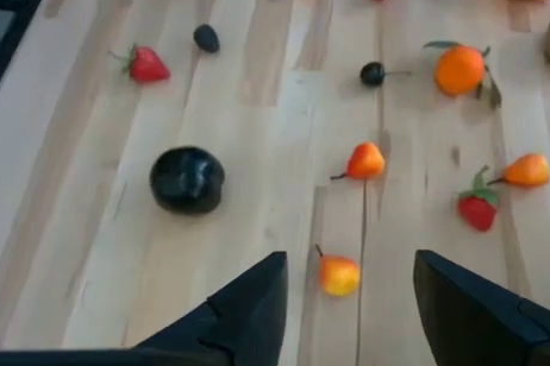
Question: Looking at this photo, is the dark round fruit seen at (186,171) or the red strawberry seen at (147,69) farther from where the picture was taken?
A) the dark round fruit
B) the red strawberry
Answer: B) the red strawberry

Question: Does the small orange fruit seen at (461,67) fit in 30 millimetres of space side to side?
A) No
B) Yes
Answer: A) No

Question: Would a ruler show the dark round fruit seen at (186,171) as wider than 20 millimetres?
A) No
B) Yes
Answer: B) Yes

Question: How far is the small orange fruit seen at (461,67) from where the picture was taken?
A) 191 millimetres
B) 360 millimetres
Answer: B) 360 millimetres

